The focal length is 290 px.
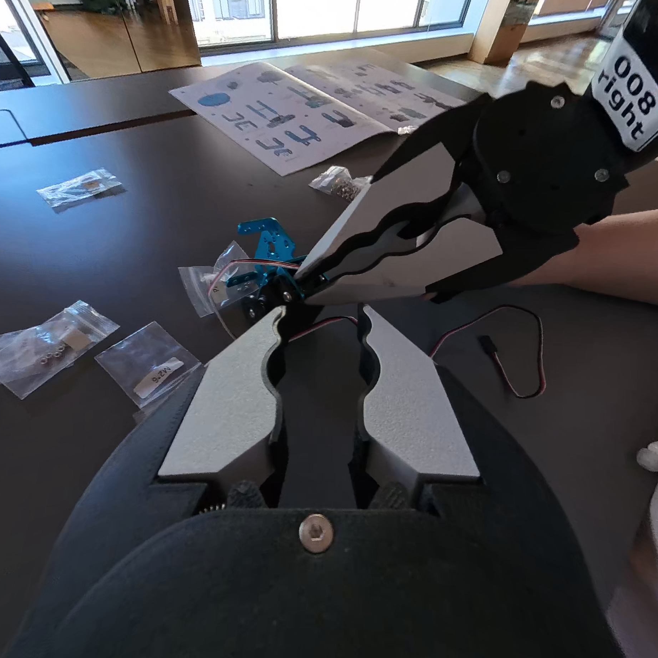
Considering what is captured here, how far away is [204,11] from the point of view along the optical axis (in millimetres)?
2743

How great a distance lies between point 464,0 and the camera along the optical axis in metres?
4.439

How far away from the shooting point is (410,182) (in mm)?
147

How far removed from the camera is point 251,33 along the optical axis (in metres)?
3.065

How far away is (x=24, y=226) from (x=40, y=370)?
15.7 cm

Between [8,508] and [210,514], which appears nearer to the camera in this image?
[210,514]

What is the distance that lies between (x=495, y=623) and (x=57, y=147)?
0.490 metres

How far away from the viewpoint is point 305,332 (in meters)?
0.199

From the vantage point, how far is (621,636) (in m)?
0.128

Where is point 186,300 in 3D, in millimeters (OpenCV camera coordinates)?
(-106, -21, 213)

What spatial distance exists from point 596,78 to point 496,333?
148mm

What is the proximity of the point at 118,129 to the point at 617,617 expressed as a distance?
0.585 metres

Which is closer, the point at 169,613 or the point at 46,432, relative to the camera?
the point at 169,613

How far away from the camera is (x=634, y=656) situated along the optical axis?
0.125 m

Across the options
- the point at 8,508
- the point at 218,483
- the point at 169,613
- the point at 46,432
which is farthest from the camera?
the point at 46,432

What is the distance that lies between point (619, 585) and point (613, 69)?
0.232 meters

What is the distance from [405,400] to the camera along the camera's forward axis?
8.1cm

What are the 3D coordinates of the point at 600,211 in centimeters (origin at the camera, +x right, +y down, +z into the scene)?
(12.8, -5.5, 13.7)

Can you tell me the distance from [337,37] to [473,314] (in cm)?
483.5

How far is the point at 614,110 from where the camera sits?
0.420 feet

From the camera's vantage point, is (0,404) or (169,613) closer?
(169,613)

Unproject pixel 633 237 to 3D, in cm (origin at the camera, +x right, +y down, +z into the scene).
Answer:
(22.6, -6.7, 21.6)

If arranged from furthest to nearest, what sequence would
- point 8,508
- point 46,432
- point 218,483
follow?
point 46,432
point 8,508
point 218,483
